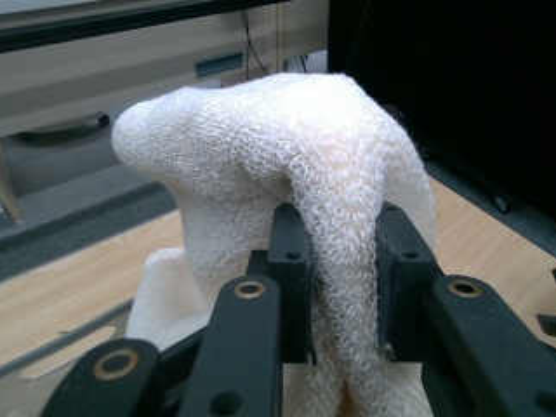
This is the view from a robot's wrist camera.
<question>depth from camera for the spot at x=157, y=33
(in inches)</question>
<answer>51.9 inches</answer>
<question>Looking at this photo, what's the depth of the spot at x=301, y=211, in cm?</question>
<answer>9.4 centimetres</answer>
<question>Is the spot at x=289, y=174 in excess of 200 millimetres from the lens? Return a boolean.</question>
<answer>false</answer>
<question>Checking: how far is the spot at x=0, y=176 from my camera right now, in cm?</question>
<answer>137.4 centimetres</answer>
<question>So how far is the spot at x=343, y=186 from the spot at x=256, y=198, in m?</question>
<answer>0.038 metres</answer>
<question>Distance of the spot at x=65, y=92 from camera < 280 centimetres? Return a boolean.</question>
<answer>true</answer>
